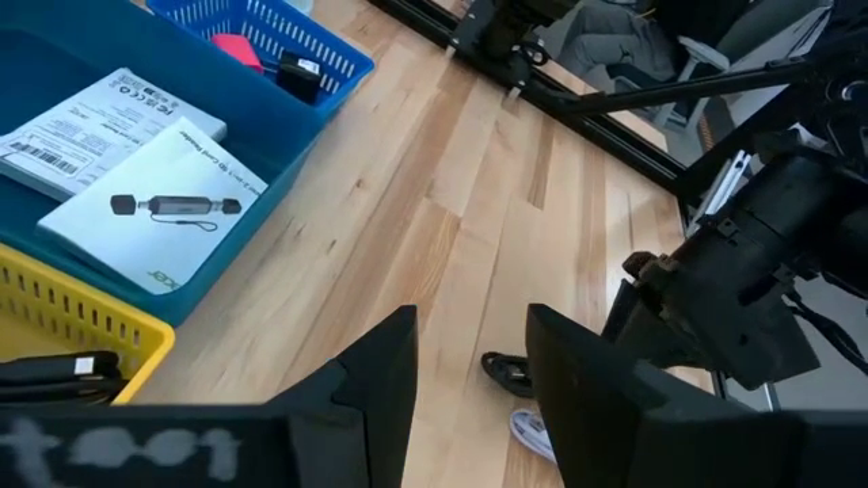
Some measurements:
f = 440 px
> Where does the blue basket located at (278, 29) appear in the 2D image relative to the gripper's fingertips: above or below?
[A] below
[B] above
[B] above
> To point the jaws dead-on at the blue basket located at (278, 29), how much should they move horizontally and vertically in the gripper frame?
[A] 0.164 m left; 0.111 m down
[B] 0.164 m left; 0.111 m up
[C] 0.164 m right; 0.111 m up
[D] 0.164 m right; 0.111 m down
[B] 0.164 m left; 0.111 m up
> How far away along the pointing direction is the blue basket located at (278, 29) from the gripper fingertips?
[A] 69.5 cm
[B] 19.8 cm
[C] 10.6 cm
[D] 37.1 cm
[D] 37.1 cm
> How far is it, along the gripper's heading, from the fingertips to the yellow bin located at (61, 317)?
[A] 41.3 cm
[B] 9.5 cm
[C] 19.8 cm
[B] 9.5 cm
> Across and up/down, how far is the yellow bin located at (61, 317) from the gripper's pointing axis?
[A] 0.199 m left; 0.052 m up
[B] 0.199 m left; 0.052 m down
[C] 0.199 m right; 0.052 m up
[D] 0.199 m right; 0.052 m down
[B] 0.199 m left; 0.052 m down
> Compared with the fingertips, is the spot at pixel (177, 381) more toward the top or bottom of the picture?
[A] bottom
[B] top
[A] bottom
